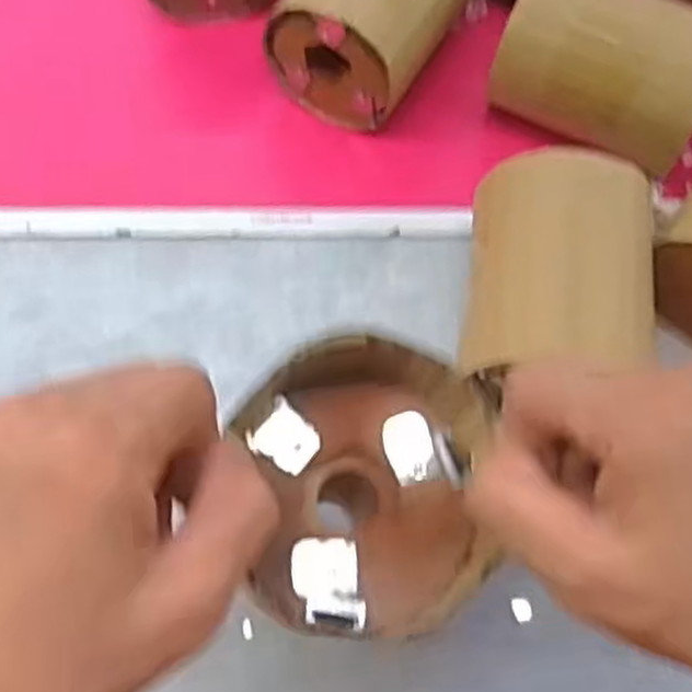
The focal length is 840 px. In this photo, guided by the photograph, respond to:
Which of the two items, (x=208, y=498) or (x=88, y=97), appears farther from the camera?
(x=88, y=97)

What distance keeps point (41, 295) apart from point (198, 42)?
0.643ft

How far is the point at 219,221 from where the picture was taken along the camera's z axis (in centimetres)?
46.5

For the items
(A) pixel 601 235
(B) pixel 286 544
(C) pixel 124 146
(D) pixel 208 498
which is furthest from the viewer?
(C) pixel 124 146

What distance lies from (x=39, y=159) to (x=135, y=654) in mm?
366

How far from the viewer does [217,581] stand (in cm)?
20.4

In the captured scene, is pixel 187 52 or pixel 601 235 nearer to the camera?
pixel 601 235

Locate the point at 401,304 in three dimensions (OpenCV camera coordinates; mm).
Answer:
(29, -22, 449)

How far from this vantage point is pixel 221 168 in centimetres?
49.1

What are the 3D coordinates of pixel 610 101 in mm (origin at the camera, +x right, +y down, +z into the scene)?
(139, -129, 437)

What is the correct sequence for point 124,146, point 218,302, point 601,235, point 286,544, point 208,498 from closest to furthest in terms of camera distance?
point 208,498 < point 286,544 < point 601,235 < point 218,302 < point 124,146

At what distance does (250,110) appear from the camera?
0.501 meters

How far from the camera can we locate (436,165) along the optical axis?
0.488 m

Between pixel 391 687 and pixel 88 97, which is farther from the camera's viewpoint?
pixel 88 97

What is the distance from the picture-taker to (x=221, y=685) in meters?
0.376

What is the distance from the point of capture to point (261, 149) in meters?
0.495

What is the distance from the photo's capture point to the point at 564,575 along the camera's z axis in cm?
21.1

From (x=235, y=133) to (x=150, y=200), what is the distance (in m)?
0.067

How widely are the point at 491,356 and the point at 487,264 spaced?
0.048m

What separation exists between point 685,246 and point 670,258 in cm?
1.5

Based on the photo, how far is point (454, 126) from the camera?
0.495m

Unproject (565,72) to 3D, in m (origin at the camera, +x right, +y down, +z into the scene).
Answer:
(0.116, -0.145, 0.437)

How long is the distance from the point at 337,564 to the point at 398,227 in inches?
9.55
